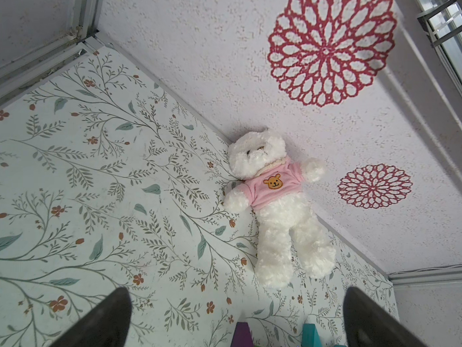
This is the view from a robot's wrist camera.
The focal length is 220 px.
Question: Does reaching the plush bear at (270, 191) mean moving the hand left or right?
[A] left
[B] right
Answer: B

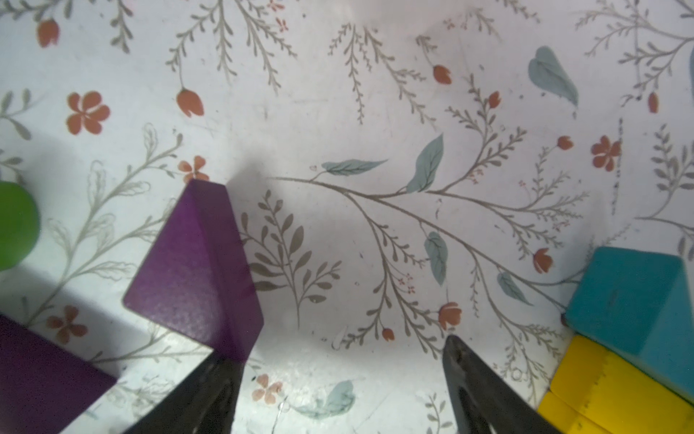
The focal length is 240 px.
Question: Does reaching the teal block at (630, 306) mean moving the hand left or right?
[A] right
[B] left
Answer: A

